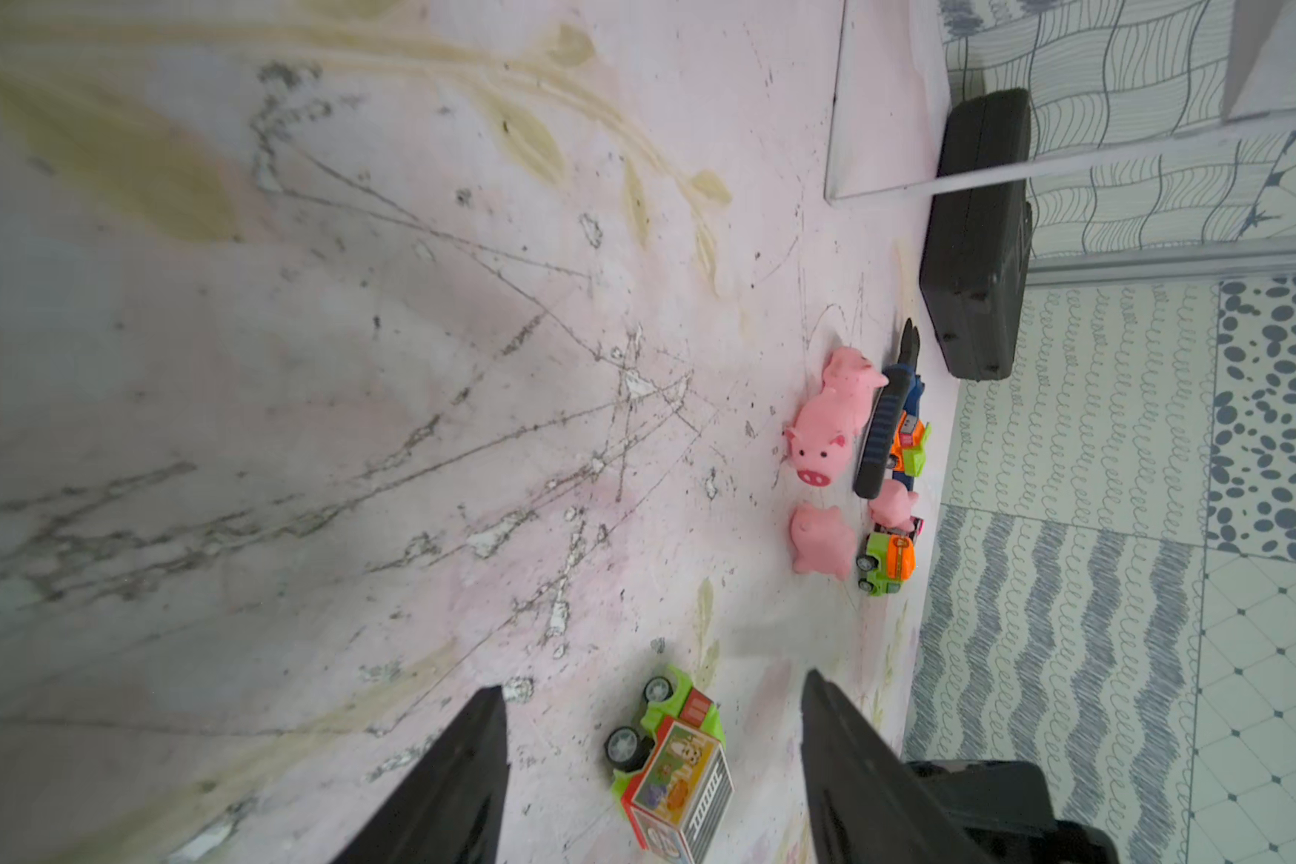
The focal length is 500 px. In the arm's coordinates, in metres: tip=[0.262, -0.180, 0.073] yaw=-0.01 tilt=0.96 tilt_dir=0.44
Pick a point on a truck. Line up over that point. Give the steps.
Truck: at (670, 762)
Going straight down, the gripper lands at: (475, 621)
Offset right in the image ~ 0.055 m
Offset up in the image ~ -0.059 m
Image right, in the arm's axes = (cos(yaw), sin(yaw)) = (cos(-0.01), sin(-0.01)) = (1.000, -0.010)
Image up, in the arm's axes = (-sin(yaw), cos(yaw)) = (0.010, 1.000)
Move = offset right * image right + offset up * image up = 0.055 * (1.000, -0.010) + (-0.059) * (0.010, 1.000) = (0.054, -0.060) m
Goal = tip + move = (0.262, -0.180) + (0.054, -0.060) = (0.316, -0.240) m
Length of the move = sqrt(0.054**2 + (-0.060)**2) = 0.081 m
Already lined up (within 0.02 m)? 0.081 >= 0.02, so no
